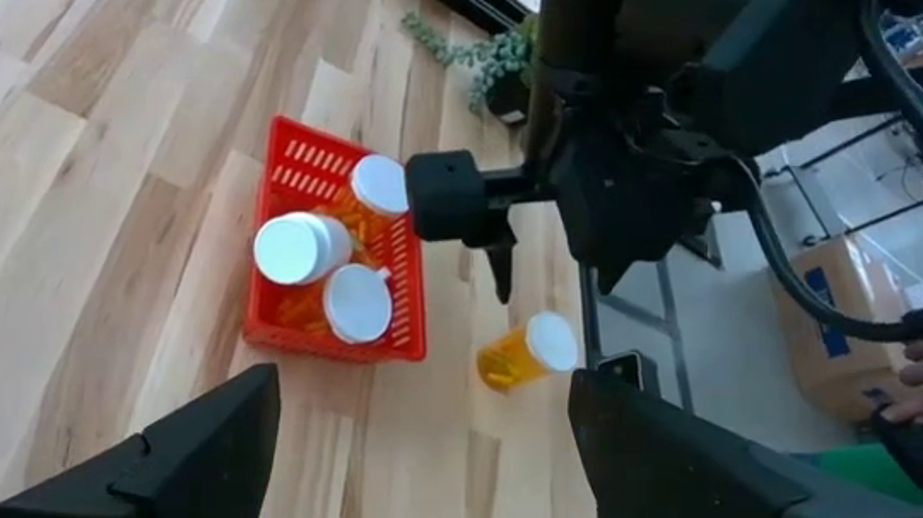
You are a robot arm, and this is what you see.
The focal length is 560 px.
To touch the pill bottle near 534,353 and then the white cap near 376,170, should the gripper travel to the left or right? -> left
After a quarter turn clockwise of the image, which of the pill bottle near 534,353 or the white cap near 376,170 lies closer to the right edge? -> the white cap
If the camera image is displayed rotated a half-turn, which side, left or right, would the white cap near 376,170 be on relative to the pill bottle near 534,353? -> right
